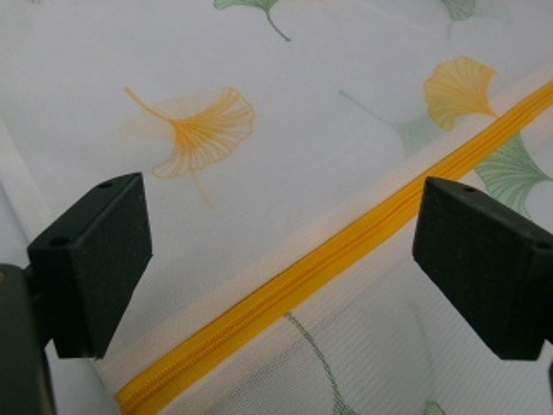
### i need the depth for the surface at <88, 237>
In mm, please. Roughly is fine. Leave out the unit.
71

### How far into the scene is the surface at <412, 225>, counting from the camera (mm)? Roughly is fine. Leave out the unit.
145

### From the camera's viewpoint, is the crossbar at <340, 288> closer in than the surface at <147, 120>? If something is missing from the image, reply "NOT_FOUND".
NOT_FOUND

